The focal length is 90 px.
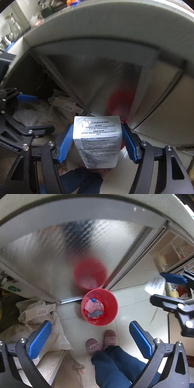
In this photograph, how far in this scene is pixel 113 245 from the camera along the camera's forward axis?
19.0cm

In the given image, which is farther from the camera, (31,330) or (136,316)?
(136,316)

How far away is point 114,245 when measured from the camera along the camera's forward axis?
191 millimetres

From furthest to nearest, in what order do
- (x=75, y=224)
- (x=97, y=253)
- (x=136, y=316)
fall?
(x=136, y=316), (x=97, y=253), (x=75, y=224)

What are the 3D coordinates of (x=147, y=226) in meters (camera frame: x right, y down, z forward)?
(0.107, -0.133, 0.132)

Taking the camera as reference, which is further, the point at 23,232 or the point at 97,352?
the point at 97,352

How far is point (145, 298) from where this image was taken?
2.718 ft

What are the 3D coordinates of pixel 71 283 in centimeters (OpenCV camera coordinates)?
(-10.6, -3.2, 36.2)

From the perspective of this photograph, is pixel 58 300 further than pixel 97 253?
Yes

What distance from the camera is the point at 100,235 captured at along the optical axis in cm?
15.0

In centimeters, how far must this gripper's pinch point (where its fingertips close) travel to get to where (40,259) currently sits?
15.6

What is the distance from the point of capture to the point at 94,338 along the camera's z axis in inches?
26.68

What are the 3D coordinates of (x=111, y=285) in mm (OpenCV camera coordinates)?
(96, -36, 594)

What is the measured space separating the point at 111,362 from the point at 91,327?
1.093 feet

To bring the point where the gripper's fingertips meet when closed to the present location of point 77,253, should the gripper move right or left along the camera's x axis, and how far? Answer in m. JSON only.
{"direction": "left", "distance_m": 0.032}

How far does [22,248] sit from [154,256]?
396mm

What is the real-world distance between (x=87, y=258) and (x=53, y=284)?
17.6 cm

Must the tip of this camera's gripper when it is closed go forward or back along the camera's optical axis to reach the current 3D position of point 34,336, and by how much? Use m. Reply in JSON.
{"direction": "back", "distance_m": 0.064}

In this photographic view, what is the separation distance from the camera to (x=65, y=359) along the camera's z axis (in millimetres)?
526

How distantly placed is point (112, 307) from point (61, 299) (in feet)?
1.106

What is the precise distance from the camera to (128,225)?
129mm

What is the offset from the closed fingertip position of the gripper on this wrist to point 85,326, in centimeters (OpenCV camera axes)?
(-8.2, 24.3, 56.2)

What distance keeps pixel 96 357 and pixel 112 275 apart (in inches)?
22.32

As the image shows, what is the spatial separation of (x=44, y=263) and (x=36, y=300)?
307mm

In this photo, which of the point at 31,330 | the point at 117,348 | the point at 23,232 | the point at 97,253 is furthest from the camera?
the point at 117,348

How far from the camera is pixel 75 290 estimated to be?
48.7 centimetres

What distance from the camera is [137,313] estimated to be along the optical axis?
0.778 m
